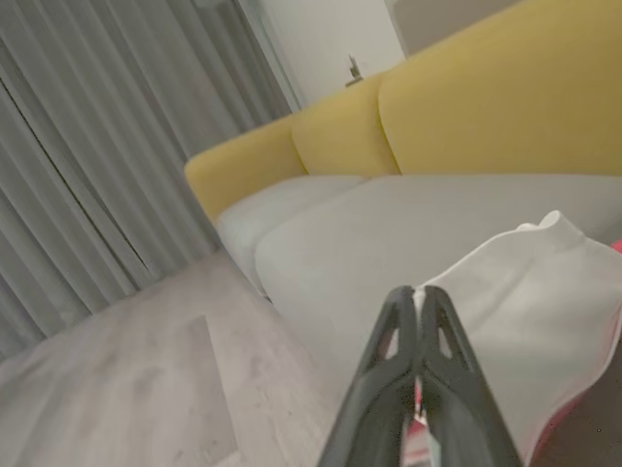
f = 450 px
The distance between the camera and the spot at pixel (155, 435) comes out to 4.5 feet.
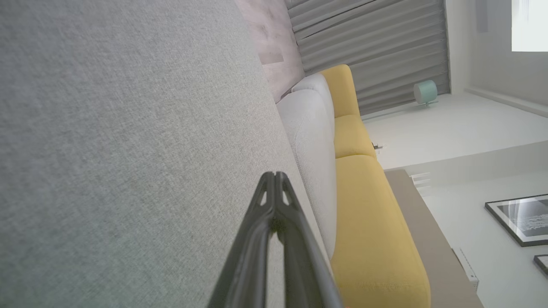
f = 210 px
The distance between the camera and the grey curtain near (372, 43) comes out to 10.0 feet.
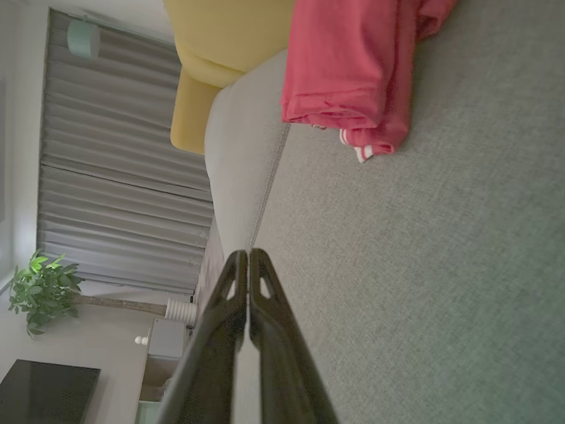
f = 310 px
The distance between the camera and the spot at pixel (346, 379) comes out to 0.6 feet.
